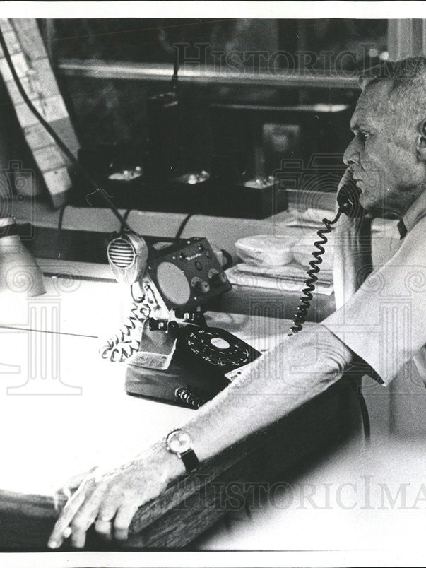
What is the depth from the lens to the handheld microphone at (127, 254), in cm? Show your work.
Opposite edges: (127, 231), (127, 285)
True size across the view ≈ 12.3 cm
Size in pixels = 285 − 231 = 54 px
Focal length ≈ 820 px
Distance from the camera = focal length × true size / size in pixels = 820 × 12.3 / 54 = 186.8 cm
